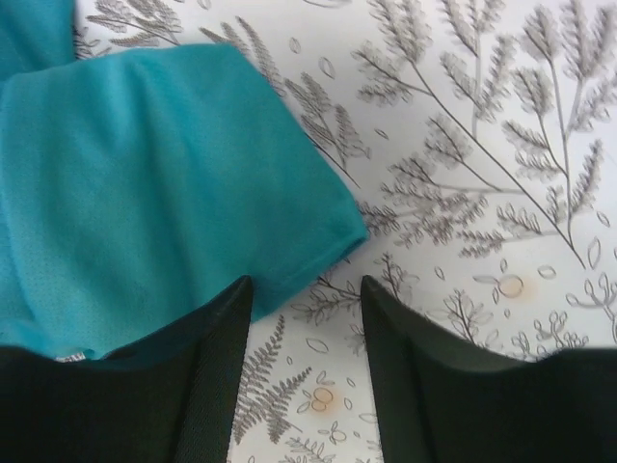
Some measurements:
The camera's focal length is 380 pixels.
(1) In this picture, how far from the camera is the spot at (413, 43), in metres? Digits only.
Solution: 0.124
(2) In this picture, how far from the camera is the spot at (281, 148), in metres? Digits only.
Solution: 0.135
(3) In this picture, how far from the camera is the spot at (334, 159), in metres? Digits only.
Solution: 0.139
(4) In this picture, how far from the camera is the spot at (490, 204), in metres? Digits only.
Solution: 0.138
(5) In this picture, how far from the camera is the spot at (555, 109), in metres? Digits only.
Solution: 0.125
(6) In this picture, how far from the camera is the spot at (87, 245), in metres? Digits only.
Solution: 0.113
